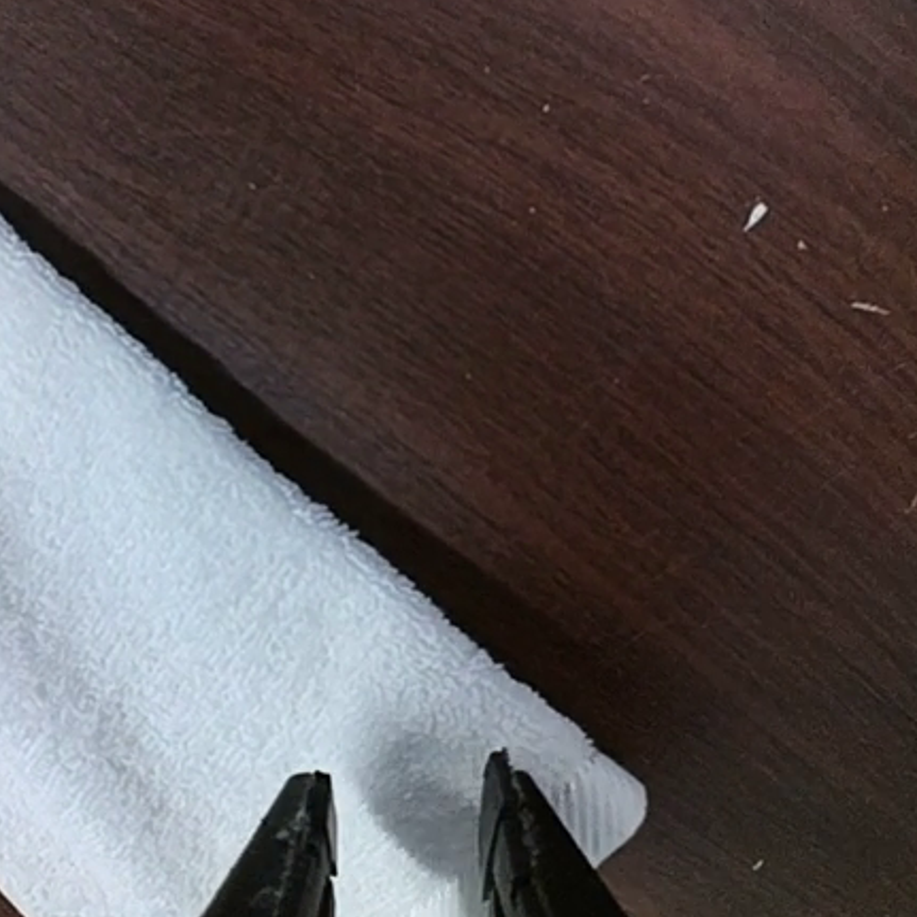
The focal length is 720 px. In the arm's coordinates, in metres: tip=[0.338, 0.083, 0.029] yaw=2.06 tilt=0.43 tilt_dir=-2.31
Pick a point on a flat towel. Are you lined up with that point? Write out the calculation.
Flat towel: pixel (28, 511)
Going straight down, the gripper lands at: (421, 766)
Gap right in the image ≈ -0.068 m
Gap up in the image ≈ 0.040 m
Image right, in the arm's axes = (cos(yaw), sin(yaw)) = (cos(2.06), sin(2.06)) = (-0.470, 0.883)
Image up, in the arm's axes = (-sin(yaw), cos(yaw)) = (-0.883, -0.470)
Move = gap right × image right + gap up × image up = -0.068 × (-0.470, 0.883) + 0.040 × (-0.883, -0.470) = (-0.003, -0.079) m
New position = tip + move = (0.338, 0.083) + (-0.003, -0.079) = (0.335, 0.004) m
Length of the move = √((-0.003)² + (-0.079)²) = 0.079 m
Lined up (within 0.02 m)? 0.079 ≥ 0.02, so no
